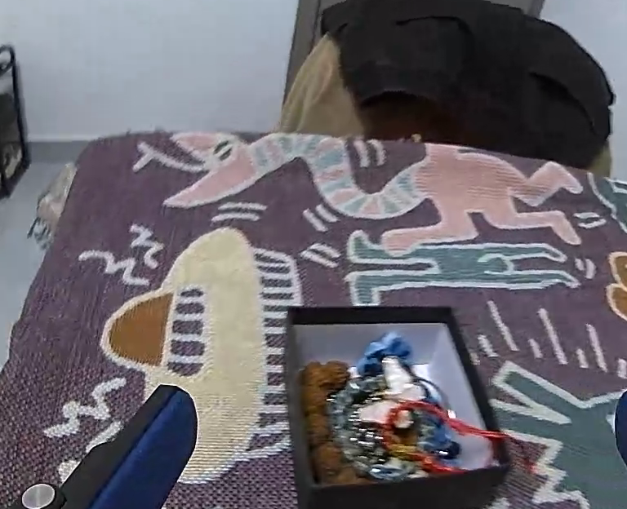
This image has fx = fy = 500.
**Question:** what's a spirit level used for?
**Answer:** it's used to check whether a surface is level or upright.

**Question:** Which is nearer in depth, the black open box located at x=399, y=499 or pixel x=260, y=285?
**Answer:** the black open box located at x=399, y=499

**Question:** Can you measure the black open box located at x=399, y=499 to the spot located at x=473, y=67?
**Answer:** 25.0 inches

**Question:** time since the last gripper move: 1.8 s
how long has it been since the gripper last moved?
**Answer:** 1.8 s

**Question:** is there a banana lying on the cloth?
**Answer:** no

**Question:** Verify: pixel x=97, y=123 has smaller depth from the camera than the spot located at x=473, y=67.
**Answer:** no

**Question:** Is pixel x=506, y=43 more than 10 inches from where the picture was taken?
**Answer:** yes

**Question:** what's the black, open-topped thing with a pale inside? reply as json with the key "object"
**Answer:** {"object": "box"}

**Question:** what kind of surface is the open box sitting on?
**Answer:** a patterned woven cloth

